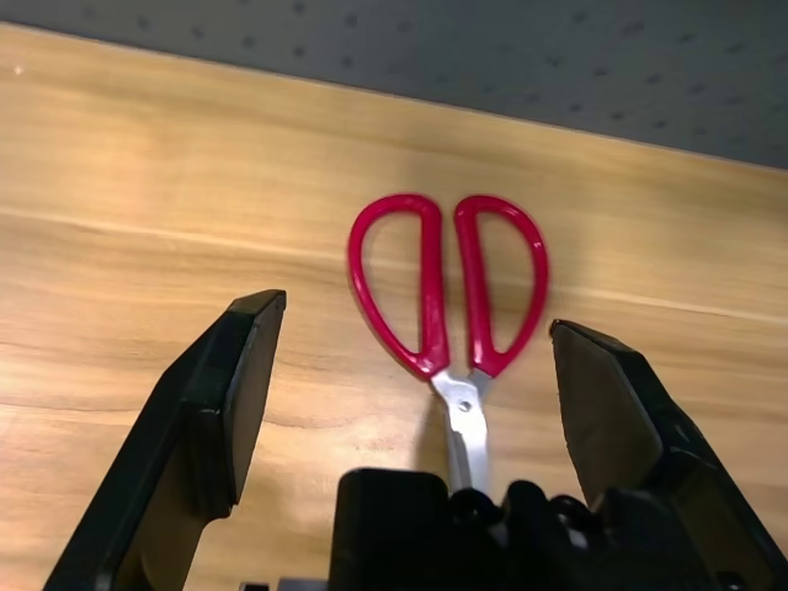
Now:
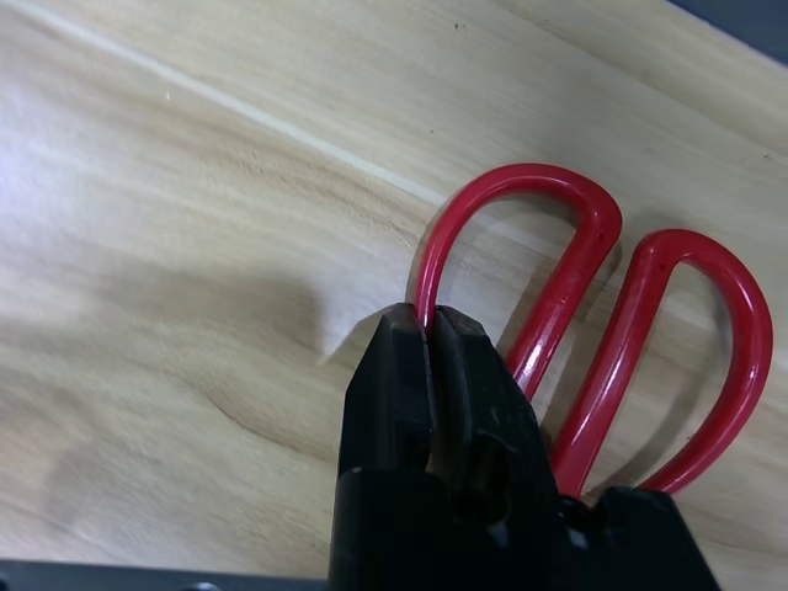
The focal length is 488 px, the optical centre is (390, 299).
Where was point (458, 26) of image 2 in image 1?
[327, 158]
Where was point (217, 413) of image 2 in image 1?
hidden
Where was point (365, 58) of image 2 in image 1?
[279, 191]
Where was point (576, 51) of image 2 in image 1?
[403, 150]
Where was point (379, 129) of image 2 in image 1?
[299, 228]
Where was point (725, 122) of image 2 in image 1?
[503, 163]
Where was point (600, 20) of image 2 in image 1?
[411, 129]
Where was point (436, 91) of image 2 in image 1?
[326, 197]
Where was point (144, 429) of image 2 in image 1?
hidden
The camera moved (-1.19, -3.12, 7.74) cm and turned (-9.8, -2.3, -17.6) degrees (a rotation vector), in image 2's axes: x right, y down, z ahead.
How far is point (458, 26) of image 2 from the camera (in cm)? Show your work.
Match in image 1: (327, 158)
Lens distortion: small
With the camera's turn undone = (327, 158) rotated by (9.8, 2.3, 17.6) degrees = (405, 53)
Disparity in x = 405 - 458 = -53 px
Pixels from centre = 405 - 390 = 15 px
Depth = (focal length * move right - pixels from centre * move ahead) / disparity = (488 * (-1.19) - 15 * 7.74) / (-53) = (-580.72 - 116.1) / (-53) = -696.82 / (-53) = 13.1 cm
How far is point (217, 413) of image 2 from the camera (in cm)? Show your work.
Match in image 1: hidden, so can't triangulate
Estimated depth ≈ 11.3 cm
